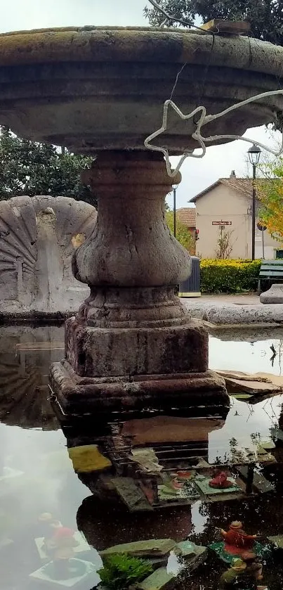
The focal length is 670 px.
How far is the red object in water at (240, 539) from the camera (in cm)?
210.5
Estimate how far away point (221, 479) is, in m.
2.580
